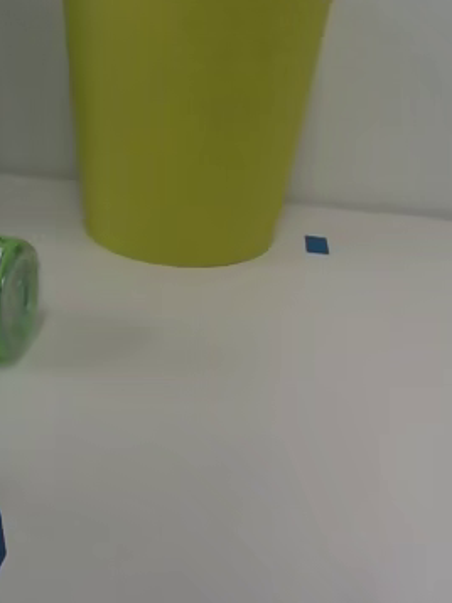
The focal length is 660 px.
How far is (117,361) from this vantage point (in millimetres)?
369

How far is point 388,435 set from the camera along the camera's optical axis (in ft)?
1.09

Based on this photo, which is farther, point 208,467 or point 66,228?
point 66,228

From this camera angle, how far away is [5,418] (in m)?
0.31

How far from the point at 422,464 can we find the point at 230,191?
23.6 centimetres

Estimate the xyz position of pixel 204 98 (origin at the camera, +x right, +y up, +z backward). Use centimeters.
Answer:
(-1.3, 12.9, -42.7)

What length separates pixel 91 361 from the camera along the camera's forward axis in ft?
1.20

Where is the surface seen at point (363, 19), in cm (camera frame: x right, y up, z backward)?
(11.9, 24.4, -57.6)

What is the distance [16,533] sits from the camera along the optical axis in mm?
254

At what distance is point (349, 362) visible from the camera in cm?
39.3

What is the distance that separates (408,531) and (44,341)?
0.728 feet

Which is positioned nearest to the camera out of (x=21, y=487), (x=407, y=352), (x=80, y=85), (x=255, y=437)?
(x=21, y=487)

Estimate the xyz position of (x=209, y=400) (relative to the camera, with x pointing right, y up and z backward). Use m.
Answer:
(-0.008, -0.052, -0.345)

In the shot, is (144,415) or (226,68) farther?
(226,68)

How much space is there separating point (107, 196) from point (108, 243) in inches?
1.47

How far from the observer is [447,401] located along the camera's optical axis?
36.6 cm

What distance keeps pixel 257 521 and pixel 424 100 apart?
0.47 meters

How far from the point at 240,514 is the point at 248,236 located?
0.27m

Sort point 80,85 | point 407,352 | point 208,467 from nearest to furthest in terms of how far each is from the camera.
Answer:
1. point 208,467
2. point 407,352
3. point 80,85

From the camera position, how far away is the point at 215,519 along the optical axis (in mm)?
270

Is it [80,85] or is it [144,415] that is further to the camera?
[80,85]

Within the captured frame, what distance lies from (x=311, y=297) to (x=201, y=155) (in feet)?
0.40

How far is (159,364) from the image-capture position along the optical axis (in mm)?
370
